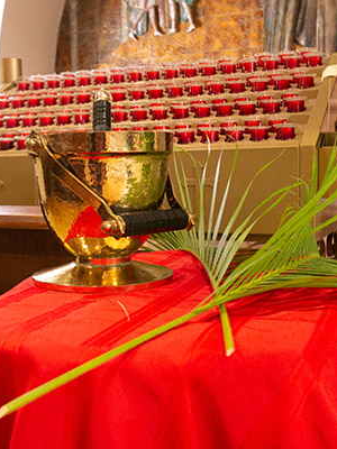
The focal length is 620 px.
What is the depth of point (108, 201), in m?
0.84
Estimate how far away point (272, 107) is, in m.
3.63
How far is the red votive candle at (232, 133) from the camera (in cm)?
339.0
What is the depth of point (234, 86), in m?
4.05
